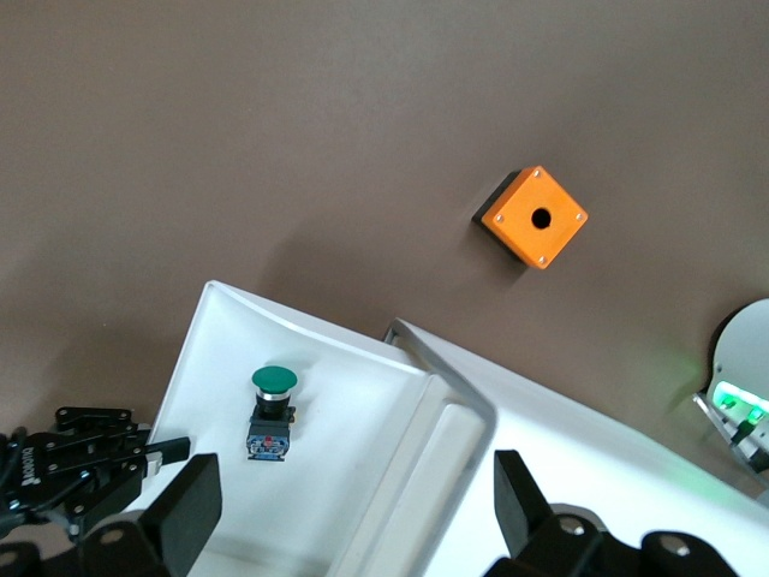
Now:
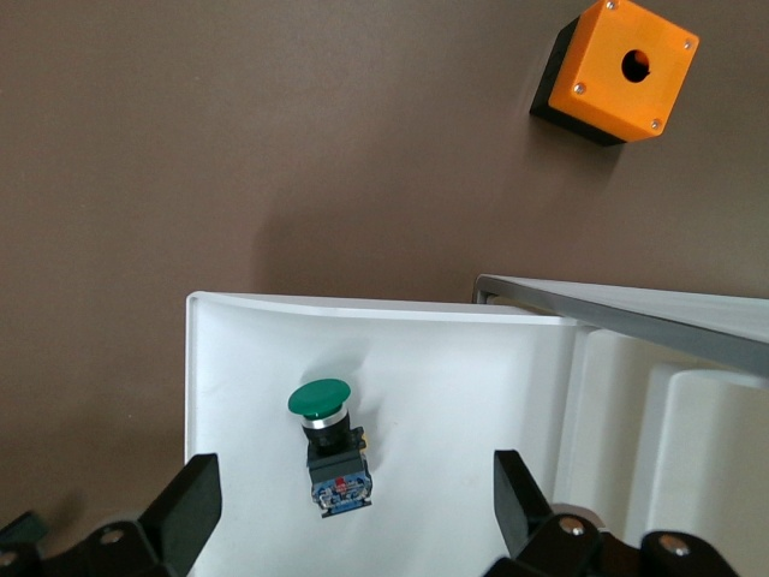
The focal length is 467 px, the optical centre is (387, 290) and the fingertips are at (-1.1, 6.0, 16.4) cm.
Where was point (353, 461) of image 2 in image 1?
[282, 428]
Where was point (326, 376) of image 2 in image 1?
[284, 366]
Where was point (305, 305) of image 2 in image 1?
[286, 320]
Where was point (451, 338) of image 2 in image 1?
[365, 368]
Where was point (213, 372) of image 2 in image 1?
[207, 338]
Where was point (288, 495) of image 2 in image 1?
[229, 437]
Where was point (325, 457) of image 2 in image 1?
[264, 419]
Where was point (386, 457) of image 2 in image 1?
[304, 435]
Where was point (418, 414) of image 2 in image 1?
[332, 410]
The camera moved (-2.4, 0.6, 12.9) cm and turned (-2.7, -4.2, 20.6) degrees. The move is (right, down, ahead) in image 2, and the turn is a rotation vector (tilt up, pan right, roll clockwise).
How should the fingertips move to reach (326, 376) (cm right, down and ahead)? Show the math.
Same point in image 1: (284, 366)
Lens distortion: too large to triangulate
Depth by eye: about 30.7 cm
Right of the camera = (x - centre x) * depth / focal length = (326 - 387) * 30.7 / 467 = -4.0 cm
Down from the camera = (y - centre y) * depth / focal length = (376 - 290) * 30.7 / 467 = 5.7 cm
From the fingertips = (right, down, depth) - fingertips = (-4.0, 5.7, 30.7) - (-1.1, 6.0, 16.4) = (-2.9, -0.3, 14.3) cm
Would closing now pinch that exact spot? no
